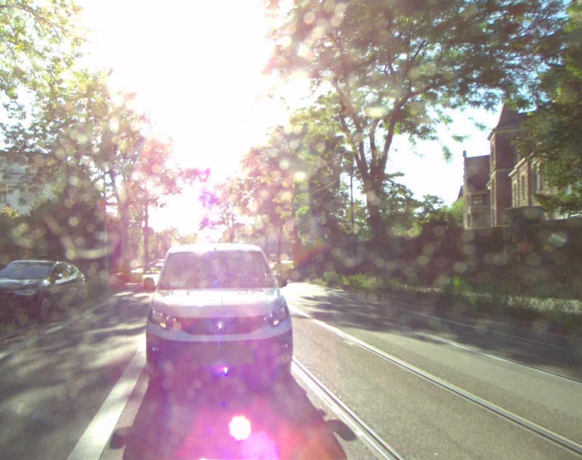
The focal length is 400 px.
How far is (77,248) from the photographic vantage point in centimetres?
2489

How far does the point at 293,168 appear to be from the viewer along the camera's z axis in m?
26.5

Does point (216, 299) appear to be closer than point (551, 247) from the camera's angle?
Yes

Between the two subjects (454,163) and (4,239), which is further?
(4,239)

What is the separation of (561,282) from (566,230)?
147 centimetres

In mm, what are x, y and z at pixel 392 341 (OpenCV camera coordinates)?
(1886, 2241, 8321)

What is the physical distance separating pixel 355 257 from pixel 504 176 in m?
44.4

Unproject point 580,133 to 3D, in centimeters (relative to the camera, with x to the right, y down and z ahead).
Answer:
(915, -306, 1556)

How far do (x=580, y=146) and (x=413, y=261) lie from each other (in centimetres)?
747

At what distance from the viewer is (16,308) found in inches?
325

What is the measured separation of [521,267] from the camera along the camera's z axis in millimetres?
14188

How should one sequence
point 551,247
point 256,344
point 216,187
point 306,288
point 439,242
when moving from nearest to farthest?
point 256,344 < point 551,247 < point 439,242 < point 306,288 < point 216,187

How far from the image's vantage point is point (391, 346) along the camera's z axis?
7705 mm

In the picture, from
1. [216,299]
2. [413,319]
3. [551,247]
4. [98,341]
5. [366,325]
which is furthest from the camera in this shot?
[551,247]

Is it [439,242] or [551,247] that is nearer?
[551,247]

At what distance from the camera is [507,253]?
48.3ft

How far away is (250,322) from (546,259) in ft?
39.5

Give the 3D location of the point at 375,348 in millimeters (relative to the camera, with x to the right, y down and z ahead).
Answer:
(1421, 2156, 7456)

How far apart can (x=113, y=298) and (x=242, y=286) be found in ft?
39.3

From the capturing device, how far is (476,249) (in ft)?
53.7

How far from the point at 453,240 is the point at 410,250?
3247mm

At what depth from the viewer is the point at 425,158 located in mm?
20484

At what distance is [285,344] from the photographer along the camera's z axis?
14.7ft
